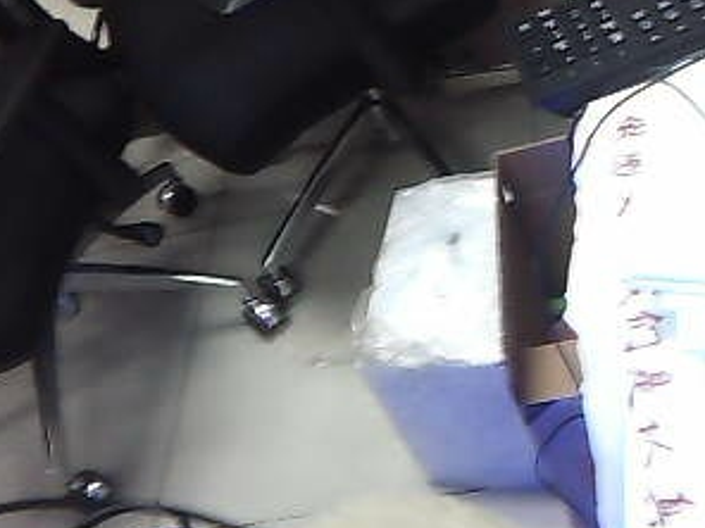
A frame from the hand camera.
- How long would a straight line from the spot at <198, 20> to the spot at <60, 258> be? In feet, please. Leave out the unit.
= 1.3
- How much more remote from the camera is the spot at <25, 479> than the spot at <60, 258>? In feet, please. Leave out the unit.
= 1.0
- Give the 3D distance separating the spot at <675, 82> and the spot at <25, 479>. In feet, please. Leave out the unit.
= 4.6
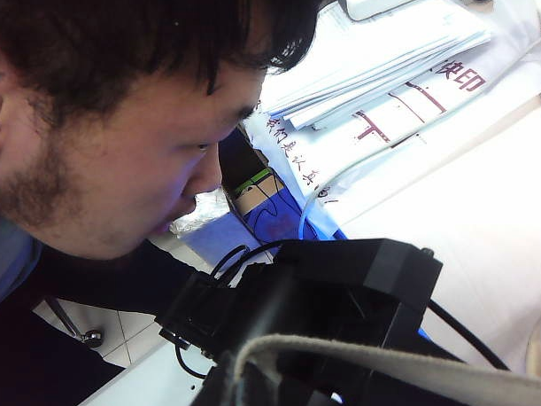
- How long would a straight line from the spot at <189, 308> to the spot at <403, 113> be? In feet, please. Leave out the unit.
= 1.5
- Give the 3D distance separating the spot at <138, 325> and the spot at <391, 343>. In feet, please. Leave out the unit.
= 5.1
